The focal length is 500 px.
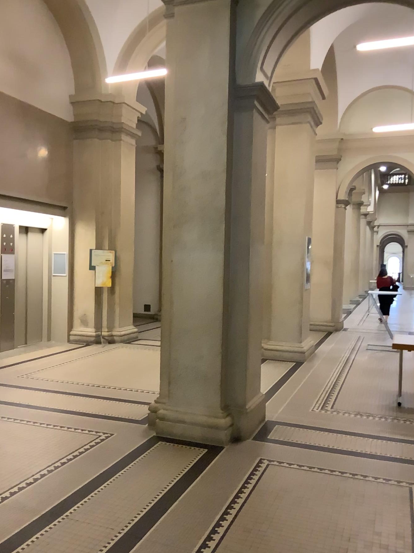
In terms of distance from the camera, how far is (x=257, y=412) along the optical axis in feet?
15.6

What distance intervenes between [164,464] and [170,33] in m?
3.78

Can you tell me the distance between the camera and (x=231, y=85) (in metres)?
4.47

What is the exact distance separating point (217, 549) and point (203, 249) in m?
2.47

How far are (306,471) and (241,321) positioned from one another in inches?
55.0

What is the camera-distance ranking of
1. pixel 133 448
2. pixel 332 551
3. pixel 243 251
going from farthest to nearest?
1. pixel 243 251
2. pixel 133 448
3. pixel 332 551

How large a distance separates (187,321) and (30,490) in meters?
1.89

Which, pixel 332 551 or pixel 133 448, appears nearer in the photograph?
pixel 332 551

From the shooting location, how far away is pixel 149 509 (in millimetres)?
3194

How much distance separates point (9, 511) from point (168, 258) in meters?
2.44

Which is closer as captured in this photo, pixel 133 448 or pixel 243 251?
pixel 133 448

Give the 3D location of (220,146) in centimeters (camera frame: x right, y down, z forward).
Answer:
(12, -116, 444)

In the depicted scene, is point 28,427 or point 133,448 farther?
point 28,427

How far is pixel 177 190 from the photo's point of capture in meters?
4.60

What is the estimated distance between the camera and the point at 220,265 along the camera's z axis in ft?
14.6

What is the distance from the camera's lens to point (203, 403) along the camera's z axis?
14.9 feet

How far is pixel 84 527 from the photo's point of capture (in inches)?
116

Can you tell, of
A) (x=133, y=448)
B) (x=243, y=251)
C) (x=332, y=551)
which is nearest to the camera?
(x=332, y=551)

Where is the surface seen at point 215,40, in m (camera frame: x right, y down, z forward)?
(0.07, -2.09, 4.43)

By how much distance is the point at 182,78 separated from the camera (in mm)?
4575

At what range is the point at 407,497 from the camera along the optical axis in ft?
11.2

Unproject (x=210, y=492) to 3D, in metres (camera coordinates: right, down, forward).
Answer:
(0.03, 1.49, 3.44)

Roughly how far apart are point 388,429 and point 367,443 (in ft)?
1.44
